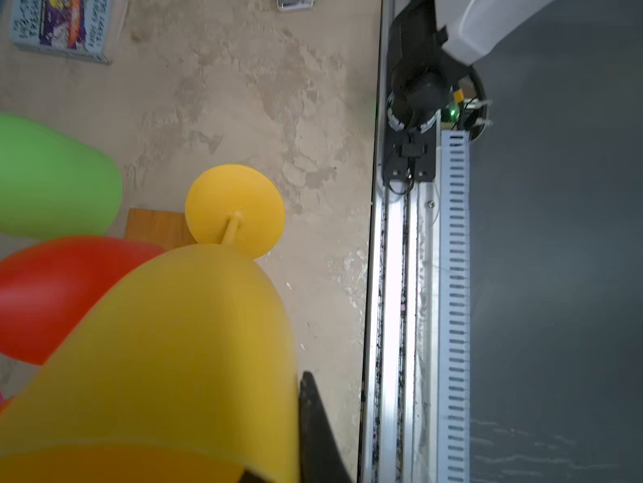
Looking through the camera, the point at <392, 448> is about 37 centimetres away.
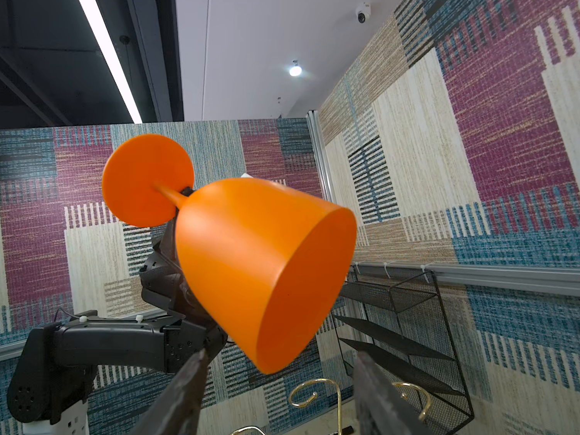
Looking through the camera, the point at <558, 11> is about 37 centimetres away.
